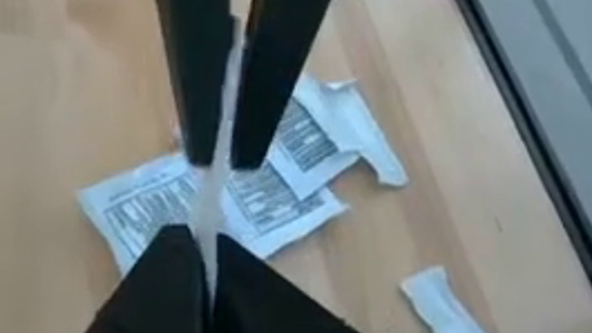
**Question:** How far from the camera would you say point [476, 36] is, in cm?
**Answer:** 41.5 centimeters

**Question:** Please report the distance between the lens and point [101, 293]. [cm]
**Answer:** 21.2 centimeters

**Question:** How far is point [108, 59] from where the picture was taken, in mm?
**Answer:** 262 millimeters

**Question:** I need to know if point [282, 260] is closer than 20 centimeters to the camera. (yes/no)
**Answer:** no

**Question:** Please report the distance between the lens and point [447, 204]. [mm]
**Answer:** 322 millimeters

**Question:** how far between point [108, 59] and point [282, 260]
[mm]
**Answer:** 97 millimeters

